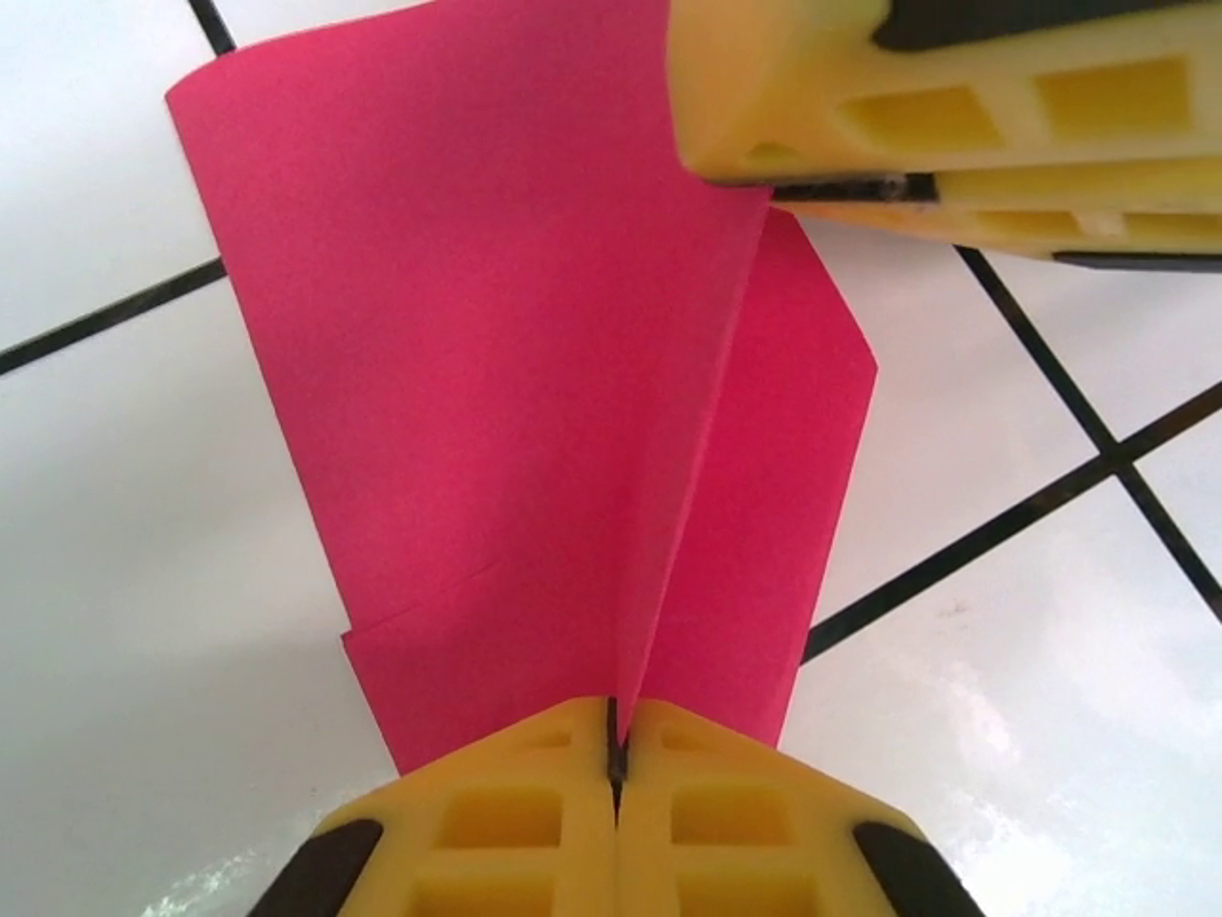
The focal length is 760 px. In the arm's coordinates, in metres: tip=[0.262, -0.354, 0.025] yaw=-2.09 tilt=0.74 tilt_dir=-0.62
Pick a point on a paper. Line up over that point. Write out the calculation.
Paper: pixel (499, 344)
Spot straight below the gripper: (607, 727)
Error right in the image: about -0.017 m
Error up in the image: about 0.060 m
Image right, in the arm's axes = (cos(yaw), sin(yaw)) = (cos(-2.09), sin(-2.09)) = (-0.496, -0.868)
Image up, in the arm's axes = (-sin(yaw), cos(yaw)) = (0.868, -0.496)
Move = error right * image right + error up * image up = -0.017 * (-0.496, -0.868) + 0.060 * (0.868, -0.496) = (0.061, -0.015) m
New position = tip + move = (0.262, -0.354) + (0.061, -0.015) = (0.323, -0.369) m
Distance to move = sqrt(0.061^2 + (-0.015)^2) = 0.063 m
Already lined up (within 0.02 m)? 0.063 >= 0.02, so no
